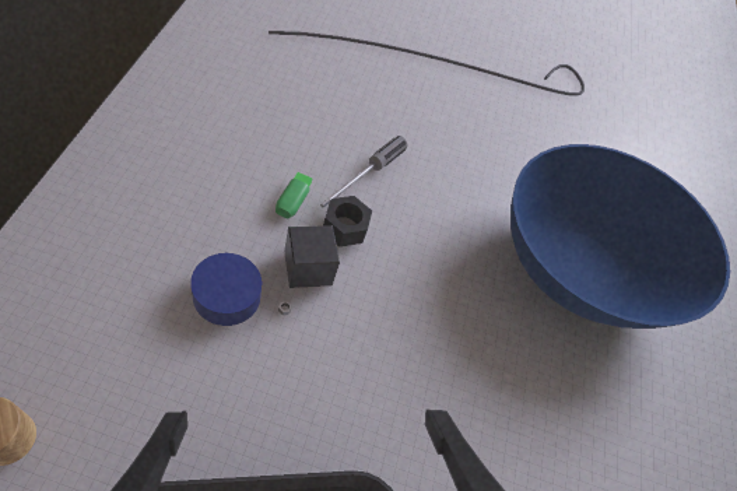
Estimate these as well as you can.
Hand cam up/down from the gripper's centerline for the nut @ (351, 213)	up
the plug alignment move from the gripper axis	left: 1 centimeter / up: 4 centimeters
the point at (255, 116) offset left or right of the gripper	left: 5 centimeters
L/R of the screwdriver w.r.t. gripper	right
fingertip move to the block (L/R, U/D, F/B)	right: 0 centimeters / up: 0 centimeters / forward: 25 centimeters
the nut @ (284, 304) fingertip range	26 centimeters
the cylinder @ (225, 288) distance (gripper tips)	24 centimeters
